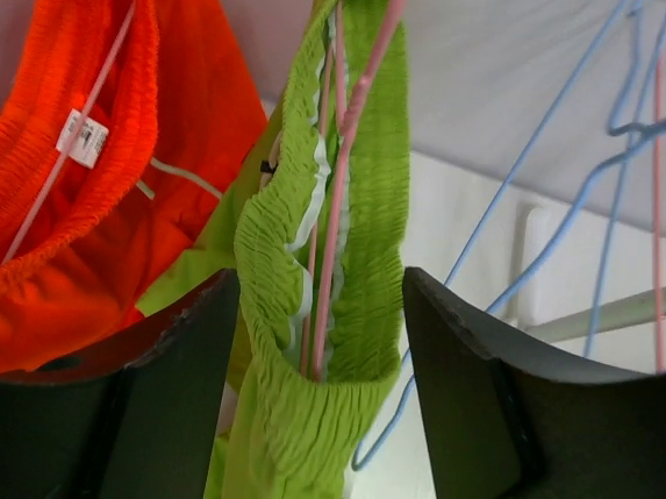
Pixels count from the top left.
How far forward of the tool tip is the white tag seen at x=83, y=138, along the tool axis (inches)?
6.3 in
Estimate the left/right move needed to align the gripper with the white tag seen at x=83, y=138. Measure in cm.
left 16.5 cm
